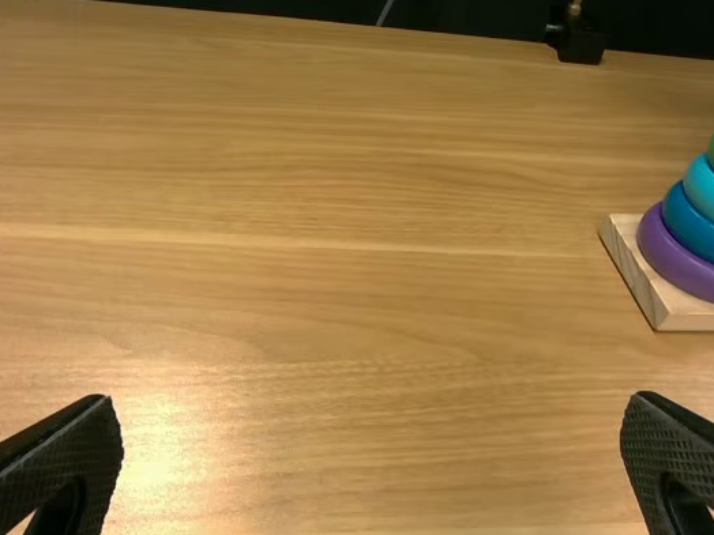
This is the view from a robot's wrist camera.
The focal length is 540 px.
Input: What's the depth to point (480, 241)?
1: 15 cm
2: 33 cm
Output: 2
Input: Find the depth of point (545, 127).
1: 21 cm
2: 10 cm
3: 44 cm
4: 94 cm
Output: 3
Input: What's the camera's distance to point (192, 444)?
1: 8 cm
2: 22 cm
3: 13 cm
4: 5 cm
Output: 2
